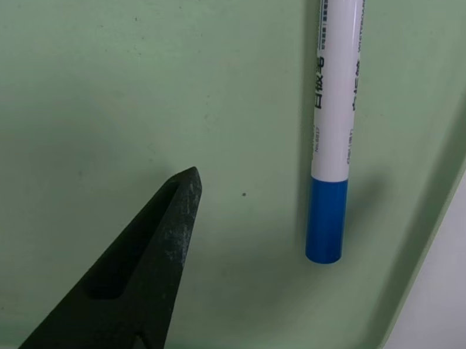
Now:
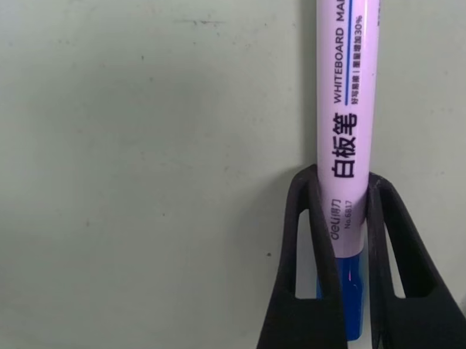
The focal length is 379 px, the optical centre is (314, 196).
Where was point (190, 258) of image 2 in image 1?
hidden
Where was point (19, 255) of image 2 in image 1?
[37, 209]
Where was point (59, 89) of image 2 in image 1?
[88, 60]
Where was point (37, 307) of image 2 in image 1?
[48, 260]
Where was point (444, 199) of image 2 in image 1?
[385, 145]
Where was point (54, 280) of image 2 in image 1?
[66, 232]
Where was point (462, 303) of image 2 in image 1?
[407, 235]
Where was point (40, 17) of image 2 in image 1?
[79, 4]
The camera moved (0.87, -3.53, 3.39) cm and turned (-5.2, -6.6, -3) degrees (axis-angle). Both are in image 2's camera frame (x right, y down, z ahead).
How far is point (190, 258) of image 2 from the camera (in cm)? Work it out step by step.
In image 1: hidden, so can't triangulate
Depth by eye: about 13.3 cm
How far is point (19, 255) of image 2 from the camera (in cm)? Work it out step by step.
In image 1: (37, 209)
Lens distortion: small
Without the rotation = (37, 209) rotated by (5.2, 6.6, 3) degrees = (99, 162)
Parallax in y = 162 - 255 = -93 px
Pixels from centre = 162 - 196 = -34 px
Depth = (focal length * move down - pixels from centre * move ahead) / parallax = (379 * (-3.53) - (-34) * 3.39) / (-93) = (-1337.87 - (-115.26)) / (-93) = -1222.61 / (-93) = 13.1 cm
